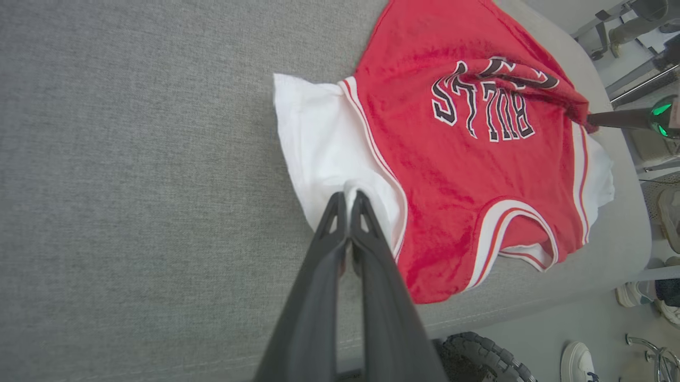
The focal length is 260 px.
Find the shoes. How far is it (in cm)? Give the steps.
Position in the image: (576, 363)
Opposite edges: (560, 361), (592, 361)
Size in the image = 592 - 560 = 32 px
Real size ≈ 9.5 cm
Depth = focal length * real size / size in the image = 260 * 9.5 / 32 = 77.2 cm
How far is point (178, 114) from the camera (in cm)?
14.8
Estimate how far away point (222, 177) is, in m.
0.153
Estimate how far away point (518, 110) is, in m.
0.285
